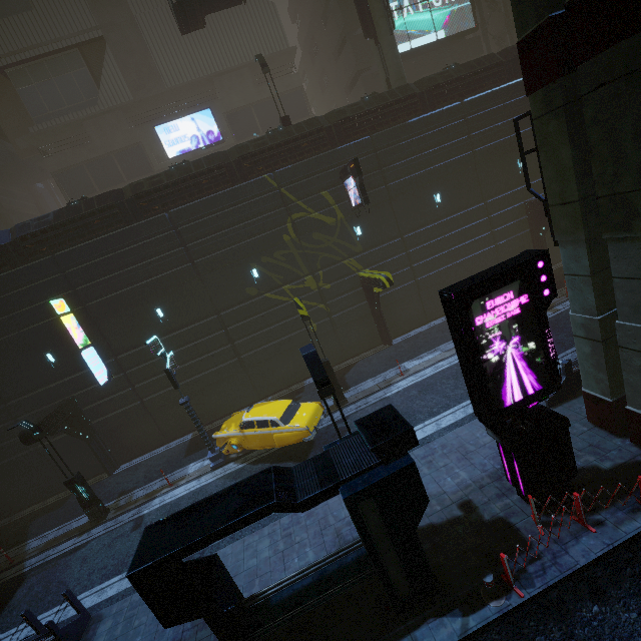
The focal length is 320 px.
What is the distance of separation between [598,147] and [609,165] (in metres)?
0.42

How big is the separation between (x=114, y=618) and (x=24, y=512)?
44.4 feet

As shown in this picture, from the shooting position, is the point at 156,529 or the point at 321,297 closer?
the point at 156,529

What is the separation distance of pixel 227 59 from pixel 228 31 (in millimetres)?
2236

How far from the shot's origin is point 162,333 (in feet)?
59.4

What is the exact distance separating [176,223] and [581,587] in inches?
775

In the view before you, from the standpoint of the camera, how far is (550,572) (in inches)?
262

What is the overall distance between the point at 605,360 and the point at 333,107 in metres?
38.2

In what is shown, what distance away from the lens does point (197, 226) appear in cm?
1723

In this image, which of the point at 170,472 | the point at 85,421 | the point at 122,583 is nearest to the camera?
the point at 122,583

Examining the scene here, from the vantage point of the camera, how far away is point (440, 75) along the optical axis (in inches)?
759

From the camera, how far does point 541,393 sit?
7.25m

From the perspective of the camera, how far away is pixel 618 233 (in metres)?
6.71

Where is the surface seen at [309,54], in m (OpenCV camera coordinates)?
(-1.16, -29.25, 35.25)

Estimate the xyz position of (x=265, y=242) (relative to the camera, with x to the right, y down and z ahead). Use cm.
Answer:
(-308, -439, 1811)

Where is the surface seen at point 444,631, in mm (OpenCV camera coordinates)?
(2481, 6239, 6430)

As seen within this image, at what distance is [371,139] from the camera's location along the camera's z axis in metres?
18.3

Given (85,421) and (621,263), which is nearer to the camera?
(621,263)

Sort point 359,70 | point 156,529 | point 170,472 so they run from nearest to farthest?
1. point 156,529
2. point 170,472
3. point 359,70

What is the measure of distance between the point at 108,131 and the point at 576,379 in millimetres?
37318

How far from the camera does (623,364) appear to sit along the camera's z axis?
7.80m

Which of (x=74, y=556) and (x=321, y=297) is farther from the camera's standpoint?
(x=321, y=297)

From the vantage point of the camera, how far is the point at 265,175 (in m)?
17.5
